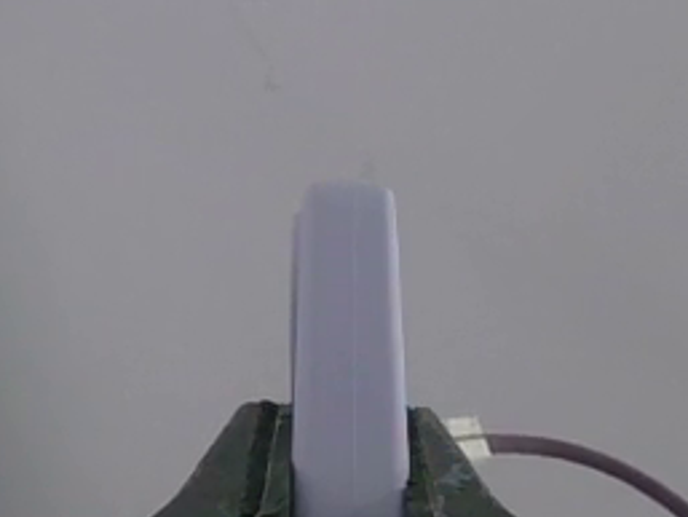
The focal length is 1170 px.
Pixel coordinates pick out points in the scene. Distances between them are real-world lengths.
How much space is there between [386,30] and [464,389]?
0.248 metres

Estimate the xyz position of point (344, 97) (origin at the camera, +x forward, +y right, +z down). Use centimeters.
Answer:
(79.2, 0.0, -10.8)

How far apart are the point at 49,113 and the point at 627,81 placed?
0.395 meters

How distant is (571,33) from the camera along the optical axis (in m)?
0.782

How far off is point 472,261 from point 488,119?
3.79 inches

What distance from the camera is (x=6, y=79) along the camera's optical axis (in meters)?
0.818

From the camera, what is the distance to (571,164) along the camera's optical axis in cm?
77.1

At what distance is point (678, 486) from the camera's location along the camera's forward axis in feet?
2.420

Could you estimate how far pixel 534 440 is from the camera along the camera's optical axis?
0.740 m

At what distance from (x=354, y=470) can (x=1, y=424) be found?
2.368 ft

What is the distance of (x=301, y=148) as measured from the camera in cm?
79.1

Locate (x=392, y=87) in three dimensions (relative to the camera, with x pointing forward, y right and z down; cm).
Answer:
(79.0, 3.3, -11.5)

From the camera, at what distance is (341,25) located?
2.621ft

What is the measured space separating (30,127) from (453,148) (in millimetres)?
292

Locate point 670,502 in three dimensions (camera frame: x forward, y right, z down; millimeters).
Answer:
(726, 206, 154)

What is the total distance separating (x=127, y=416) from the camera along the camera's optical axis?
77.9cm

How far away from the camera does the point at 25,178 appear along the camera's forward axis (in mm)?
808
